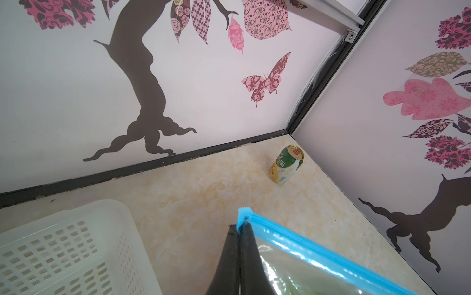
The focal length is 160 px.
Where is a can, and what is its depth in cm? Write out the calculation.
Position in the image: (290, 159)
Endpoints: (272, 179), (299, 148)
Apparent size = √((299 − 272)² + (179 − 148)²) = 41 px
Physical size ≈ 12.3 cm
Depth = focal length × physical size / apparent size = 160 × 12.3 / 41 = 48.0 cm
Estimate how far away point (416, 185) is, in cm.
50.2
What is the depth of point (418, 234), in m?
0.516
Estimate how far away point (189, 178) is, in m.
0.434
